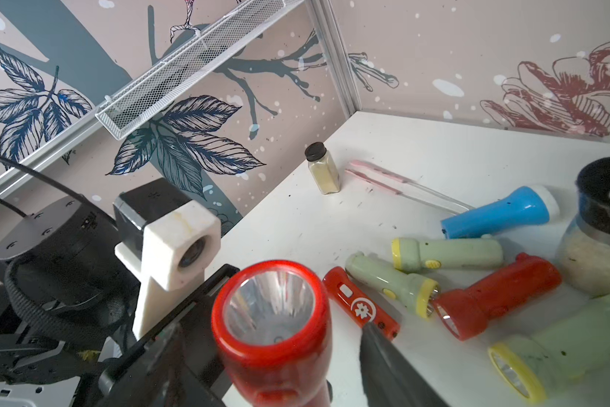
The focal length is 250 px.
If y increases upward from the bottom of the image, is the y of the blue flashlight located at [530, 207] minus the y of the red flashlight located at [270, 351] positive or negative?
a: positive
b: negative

a

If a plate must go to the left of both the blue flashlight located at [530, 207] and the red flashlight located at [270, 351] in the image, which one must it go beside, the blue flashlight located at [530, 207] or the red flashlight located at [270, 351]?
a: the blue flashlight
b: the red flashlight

b

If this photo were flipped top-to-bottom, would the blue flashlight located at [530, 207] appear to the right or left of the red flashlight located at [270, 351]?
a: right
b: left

a

